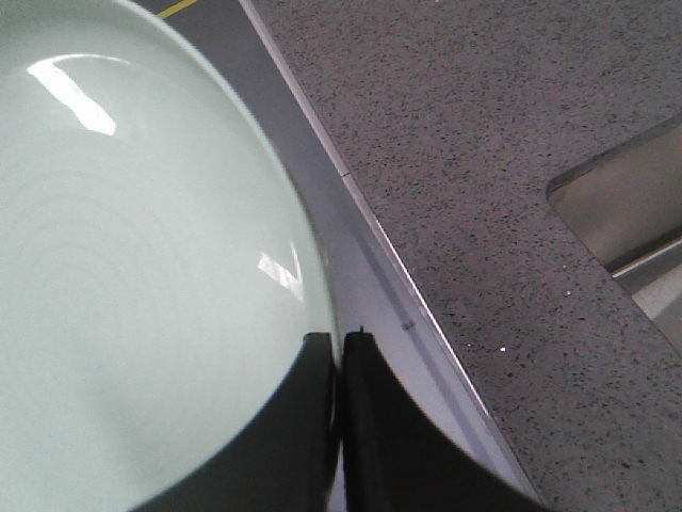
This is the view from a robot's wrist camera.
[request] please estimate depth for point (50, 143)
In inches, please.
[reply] 6.3 inches.
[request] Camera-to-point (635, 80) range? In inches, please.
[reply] 15.4 inches.
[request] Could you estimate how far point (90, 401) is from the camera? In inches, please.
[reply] 6.3 inches.
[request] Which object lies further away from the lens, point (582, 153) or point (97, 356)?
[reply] Point (582, 153).
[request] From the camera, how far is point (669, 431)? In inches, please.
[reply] 10.6 inches.
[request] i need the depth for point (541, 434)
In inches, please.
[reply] 11.3 inches.
